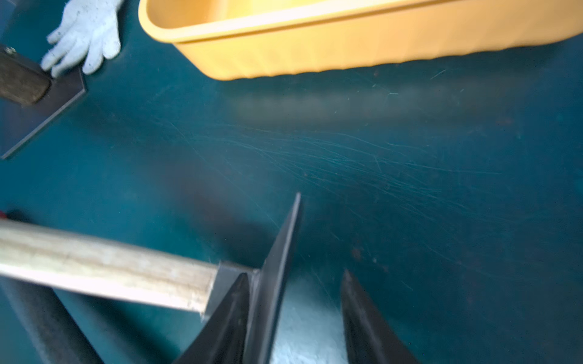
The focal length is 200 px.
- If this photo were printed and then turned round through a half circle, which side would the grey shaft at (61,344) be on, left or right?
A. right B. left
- A.
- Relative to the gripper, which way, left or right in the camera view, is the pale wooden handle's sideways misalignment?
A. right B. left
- B.
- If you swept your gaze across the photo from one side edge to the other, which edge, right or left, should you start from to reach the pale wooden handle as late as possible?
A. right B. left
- A.
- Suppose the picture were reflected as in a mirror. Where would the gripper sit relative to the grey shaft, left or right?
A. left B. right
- A.
